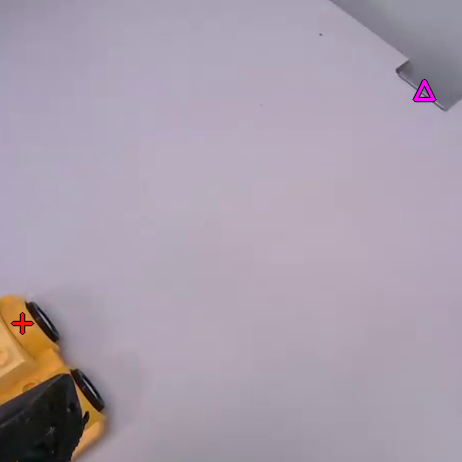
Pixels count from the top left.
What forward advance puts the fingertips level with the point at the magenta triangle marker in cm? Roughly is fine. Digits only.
34

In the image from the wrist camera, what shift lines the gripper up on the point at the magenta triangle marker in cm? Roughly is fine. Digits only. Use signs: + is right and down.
[15, -4]

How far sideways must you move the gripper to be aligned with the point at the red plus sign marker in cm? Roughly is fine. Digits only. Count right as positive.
-13

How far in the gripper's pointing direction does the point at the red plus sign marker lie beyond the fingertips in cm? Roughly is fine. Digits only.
10

